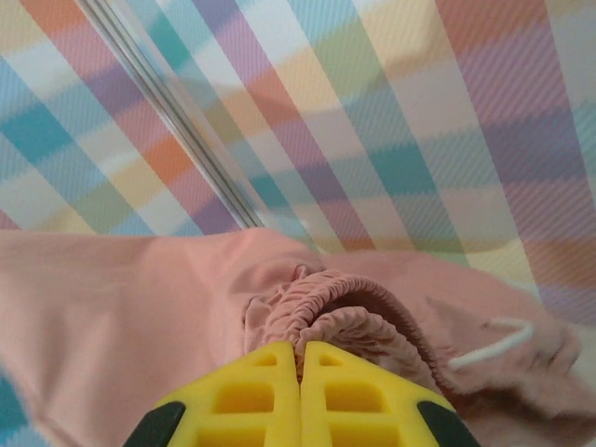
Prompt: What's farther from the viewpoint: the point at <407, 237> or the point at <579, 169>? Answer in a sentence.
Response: Seen from the camera, of the point at <407, 237> and the point at <579, 169> the further one is the point at <407, 237>.

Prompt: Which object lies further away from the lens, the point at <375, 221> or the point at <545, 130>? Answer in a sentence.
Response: Of the point at <375, 221> and the point at <545, 130>, the one farther from the camera is the point at <375, 221>.

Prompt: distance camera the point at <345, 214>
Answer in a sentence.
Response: In camera coordinates, the point at <345, 214> has a depth of 70.1 centimetres.

